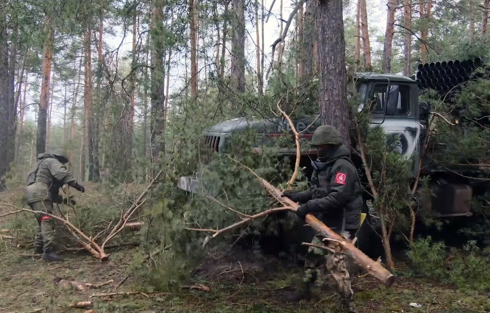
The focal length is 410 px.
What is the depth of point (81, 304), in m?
3.94
